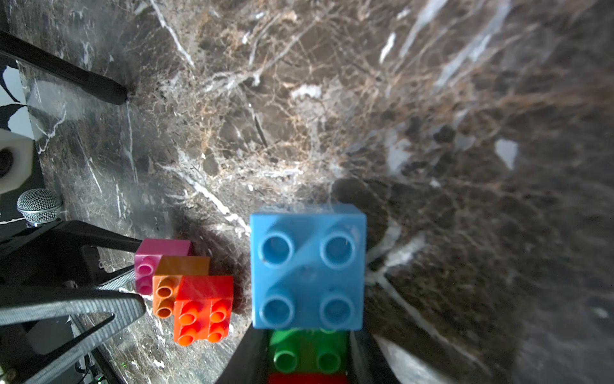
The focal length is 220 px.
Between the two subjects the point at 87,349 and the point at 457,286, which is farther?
the point at 87,349

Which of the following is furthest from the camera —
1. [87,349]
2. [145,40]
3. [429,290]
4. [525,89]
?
[145,40]

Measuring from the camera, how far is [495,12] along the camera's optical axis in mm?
61

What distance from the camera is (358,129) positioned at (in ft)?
0.29

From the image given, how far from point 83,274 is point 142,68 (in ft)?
0.54

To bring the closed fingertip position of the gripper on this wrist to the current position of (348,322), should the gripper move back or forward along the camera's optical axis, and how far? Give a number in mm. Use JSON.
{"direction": "back", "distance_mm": 29}

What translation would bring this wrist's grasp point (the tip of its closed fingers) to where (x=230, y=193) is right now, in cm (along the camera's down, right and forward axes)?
(-5.3, -4.7, 4.1)

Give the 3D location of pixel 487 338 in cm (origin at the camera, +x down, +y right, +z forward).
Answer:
(4.6, 6.4, 7.5)

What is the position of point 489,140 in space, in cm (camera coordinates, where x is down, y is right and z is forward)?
(-1.6, 5.7, 6.6)

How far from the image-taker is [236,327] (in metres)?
0.16

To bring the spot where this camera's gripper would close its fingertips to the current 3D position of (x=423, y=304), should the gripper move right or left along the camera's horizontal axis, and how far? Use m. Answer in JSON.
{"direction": "right", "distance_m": 0.047}

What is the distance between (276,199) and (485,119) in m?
0.09

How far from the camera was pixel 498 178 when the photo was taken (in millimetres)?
67

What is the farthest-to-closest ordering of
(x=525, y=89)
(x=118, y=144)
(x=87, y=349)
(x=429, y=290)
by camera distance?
(x=118, y=144)
(x=87, y=349)
(x=429, y=290)
(x=525, y=89)

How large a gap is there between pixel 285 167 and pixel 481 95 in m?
0.08

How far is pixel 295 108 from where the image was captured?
0.10 meters

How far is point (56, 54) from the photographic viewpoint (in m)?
0.28

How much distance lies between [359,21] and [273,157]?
2.54 inches

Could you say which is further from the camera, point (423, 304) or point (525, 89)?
point (423, 304)

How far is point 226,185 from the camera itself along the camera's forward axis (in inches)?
5.42

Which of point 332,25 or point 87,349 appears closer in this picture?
point 332,25

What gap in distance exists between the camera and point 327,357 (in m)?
0.08

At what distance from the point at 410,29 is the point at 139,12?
195mm

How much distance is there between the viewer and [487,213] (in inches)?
2.73

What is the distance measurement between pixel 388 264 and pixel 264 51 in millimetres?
109

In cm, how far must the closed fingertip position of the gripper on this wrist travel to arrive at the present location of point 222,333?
7.6

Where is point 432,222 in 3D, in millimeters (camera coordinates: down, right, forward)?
(8, 47, 78)
